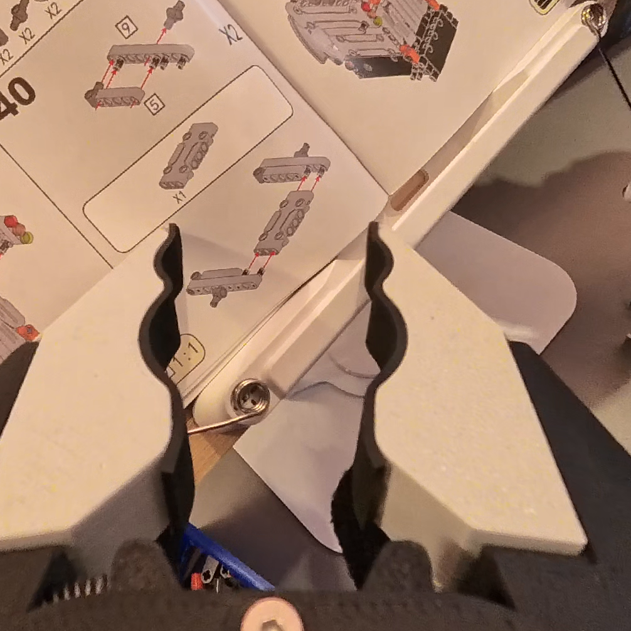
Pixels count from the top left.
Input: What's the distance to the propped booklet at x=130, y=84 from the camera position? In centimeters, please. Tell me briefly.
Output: The propped booklet at x=130, y=84 has a depth from the camera of 13.1cm.
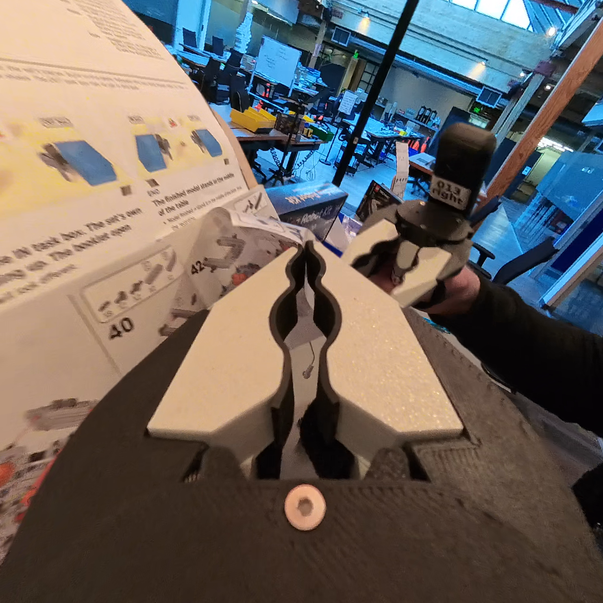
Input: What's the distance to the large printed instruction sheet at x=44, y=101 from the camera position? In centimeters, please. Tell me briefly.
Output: The large printed instruction sheet at x=44, y=101 has a depth from the camera of 16.6cm.
